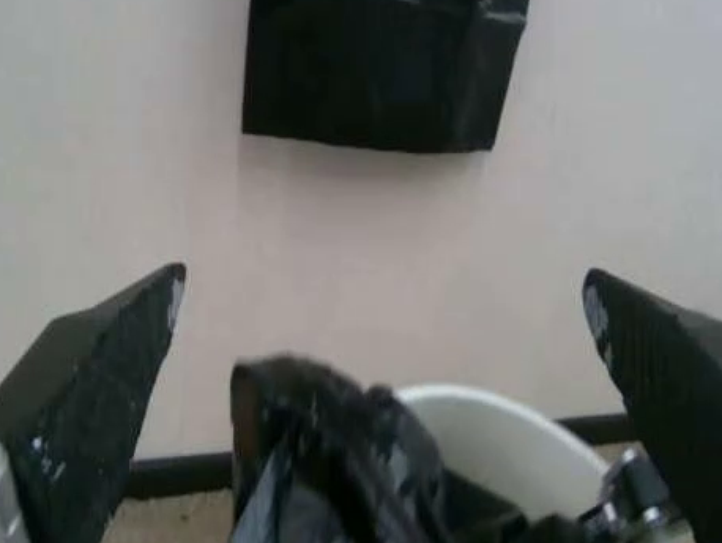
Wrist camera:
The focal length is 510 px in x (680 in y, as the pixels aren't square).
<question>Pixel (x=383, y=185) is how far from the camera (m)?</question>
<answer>0.615 m, roughly.</answer>
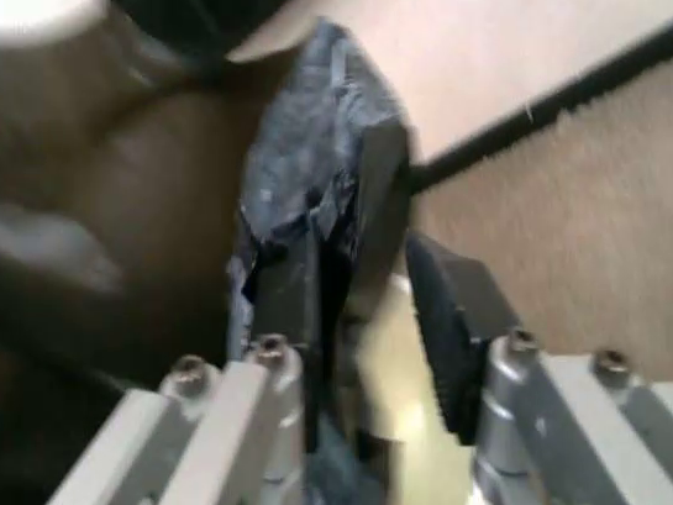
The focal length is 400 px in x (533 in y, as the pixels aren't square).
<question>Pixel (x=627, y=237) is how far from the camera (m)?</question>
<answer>0.579 m, roughly.</answer>
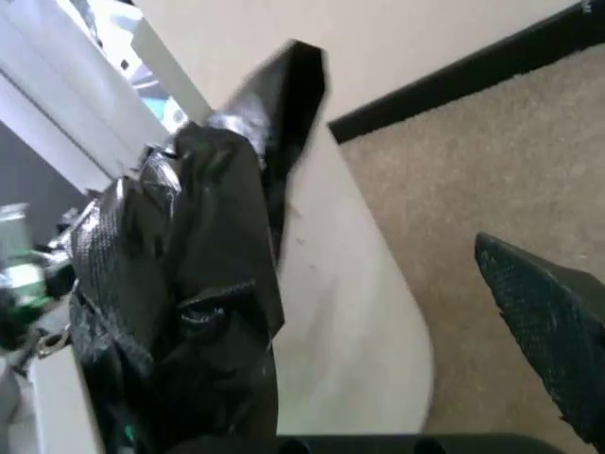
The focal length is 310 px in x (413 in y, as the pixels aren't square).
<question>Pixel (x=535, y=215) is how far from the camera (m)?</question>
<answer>0.353 m, roughly.</answer>
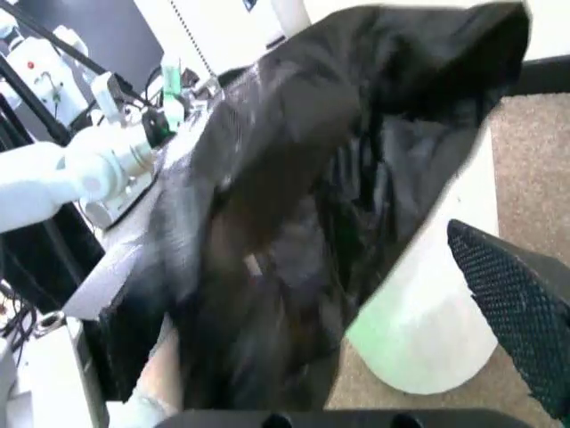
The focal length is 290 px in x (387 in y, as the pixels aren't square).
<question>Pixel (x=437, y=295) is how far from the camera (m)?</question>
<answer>0.263 m, roughly.</answer>
